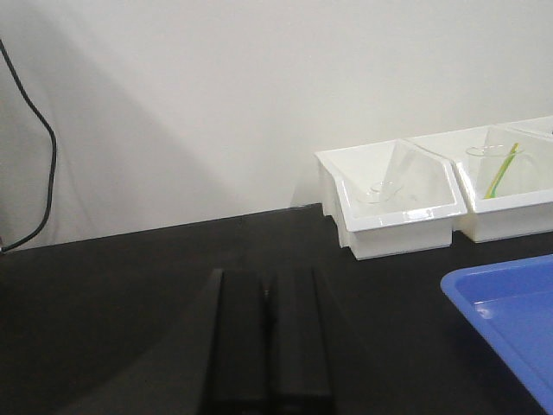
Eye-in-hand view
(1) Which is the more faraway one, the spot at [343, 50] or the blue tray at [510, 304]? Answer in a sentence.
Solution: My answer is the spot at [343, 50].
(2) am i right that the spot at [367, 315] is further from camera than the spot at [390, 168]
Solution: no
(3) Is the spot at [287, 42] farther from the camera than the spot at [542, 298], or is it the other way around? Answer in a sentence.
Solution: The spot at [287, 42] is further.
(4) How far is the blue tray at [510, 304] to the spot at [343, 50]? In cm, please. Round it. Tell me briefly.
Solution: Somewhere around 51 centimeters.
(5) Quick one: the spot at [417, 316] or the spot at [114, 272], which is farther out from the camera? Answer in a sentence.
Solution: The spot at [114, 272] is more distant.
